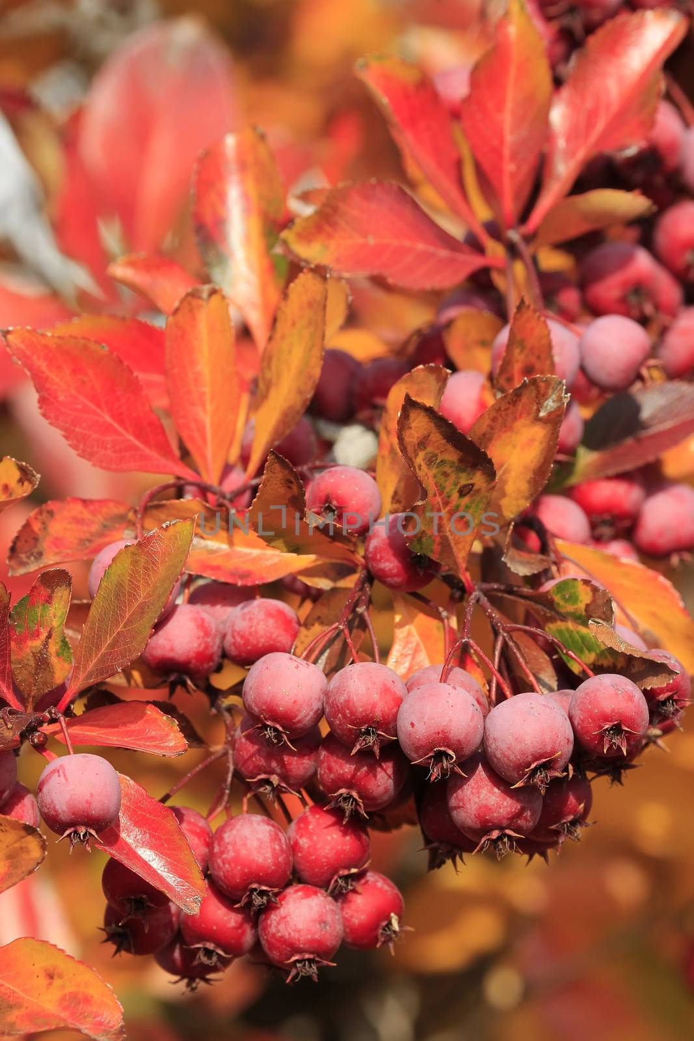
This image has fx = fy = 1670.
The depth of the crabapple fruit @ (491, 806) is 0.200 meters.
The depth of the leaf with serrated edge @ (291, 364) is 0.228 meters.
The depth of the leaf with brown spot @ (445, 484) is 0.207 meters.
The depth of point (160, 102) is 0.363 meters.
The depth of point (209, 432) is 0.235 meters.
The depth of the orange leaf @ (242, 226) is 0.259 meters.
